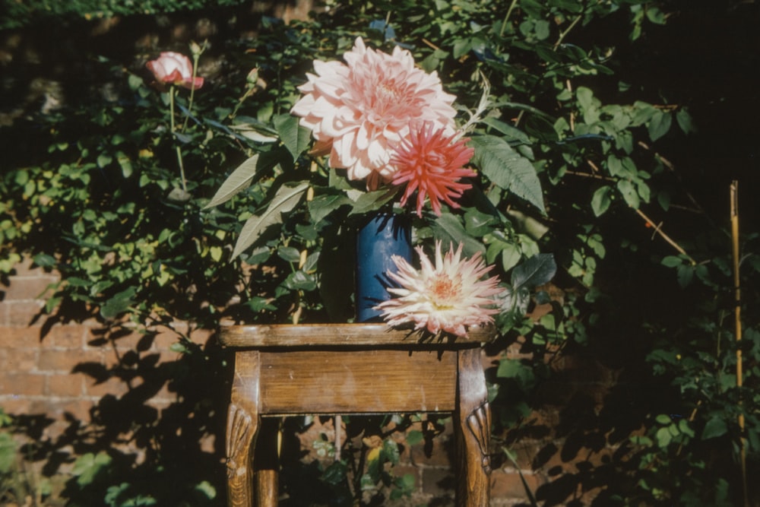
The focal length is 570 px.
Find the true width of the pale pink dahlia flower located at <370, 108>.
approx. 214 mm
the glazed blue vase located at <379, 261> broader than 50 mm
yes
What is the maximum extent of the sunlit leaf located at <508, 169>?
approx. 160 mm
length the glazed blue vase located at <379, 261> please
approx. 175 mm
